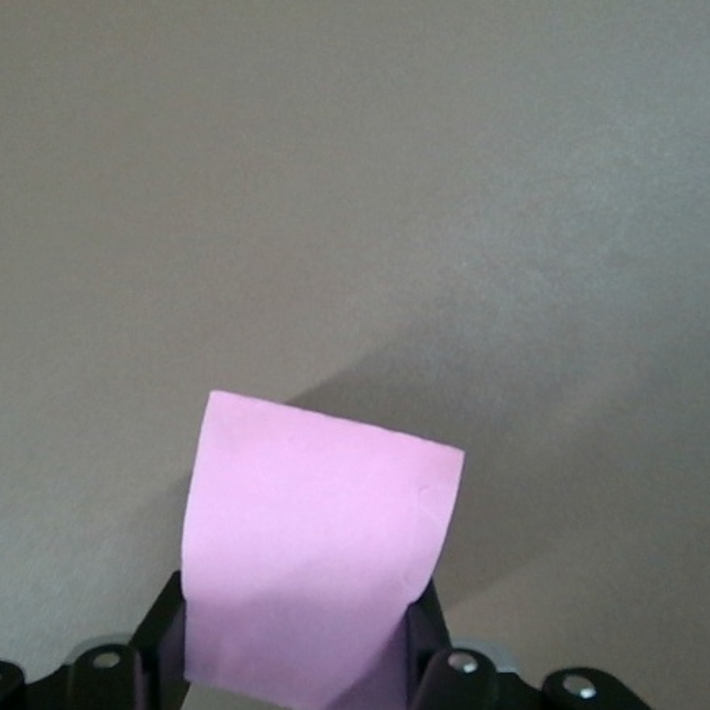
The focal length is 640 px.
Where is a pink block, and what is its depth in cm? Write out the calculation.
Position in the image: (319, 514)
Edges: (270, 701), (338, 420)
Span in the image = √((338 − 270)² + (701 − 420)²) = 289 px
Actual span ≈ 6.5 cm
Depth = focal length × actual span ÷ span in the image = 640 × 6.5 ÷ 289 = 14.4 cm
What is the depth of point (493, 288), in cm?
22.0
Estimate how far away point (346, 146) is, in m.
0.224
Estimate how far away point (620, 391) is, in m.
0.217
